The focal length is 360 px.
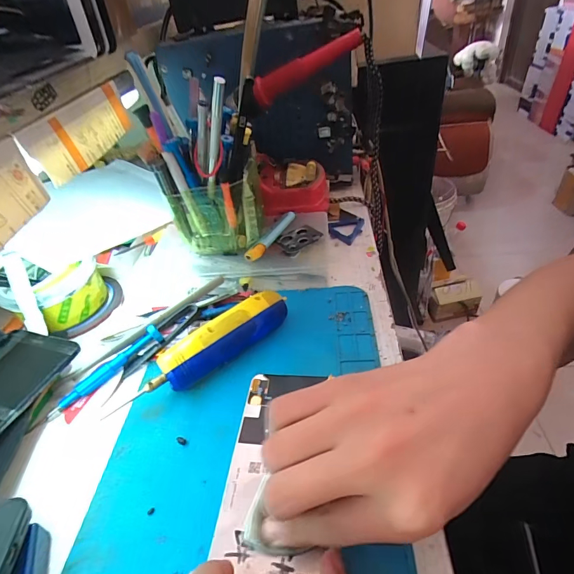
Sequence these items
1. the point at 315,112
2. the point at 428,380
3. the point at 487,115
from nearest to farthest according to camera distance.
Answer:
the point at 428,380, the point at 315,112, the point at 487,115

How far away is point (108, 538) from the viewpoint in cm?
21.8

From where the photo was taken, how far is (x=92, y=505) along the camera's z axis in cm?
23.5

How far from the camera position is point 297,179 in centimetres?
44.8

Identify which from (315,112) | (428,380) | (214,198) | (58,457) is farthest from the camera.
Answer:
(315,112)

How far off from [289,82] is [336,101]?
0.08 meters

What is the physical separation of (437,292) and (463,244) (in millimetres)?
499

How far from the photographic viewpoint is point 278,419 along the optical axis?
199 mm

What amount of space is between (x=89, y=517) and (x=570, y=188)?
247.4 cm

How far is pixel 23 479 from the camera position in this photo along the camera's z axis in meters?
0.26

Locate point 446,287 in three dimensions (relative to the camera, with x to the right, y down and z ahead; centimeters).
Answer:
(61.9, 0.1, 141.0)

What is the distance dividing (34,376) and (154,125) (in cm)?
22.7

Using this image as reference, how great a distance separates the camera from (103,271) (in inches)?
16.35

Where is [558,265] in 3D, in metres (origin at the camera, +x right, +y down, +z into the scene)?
(0.261, -0.021, 0.350)

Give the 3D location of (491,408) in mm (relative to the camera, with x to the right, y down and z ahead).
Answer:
(103, 61, 183)

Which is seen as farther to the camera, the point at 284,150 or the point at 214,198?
the point at 284,150

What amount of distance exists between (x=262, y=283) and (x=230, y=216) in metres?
0.07

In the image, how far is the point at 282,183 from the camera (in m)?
0.45

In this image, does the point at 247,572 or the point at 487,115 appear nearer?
the point at 247,572

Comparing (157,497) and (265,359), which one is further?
(265,359)

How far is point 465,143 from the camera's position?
190.9cm

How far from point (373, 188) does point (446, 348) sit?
15.44 inches

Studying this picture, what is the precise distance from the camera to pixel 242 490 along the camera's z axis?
0.753 feet
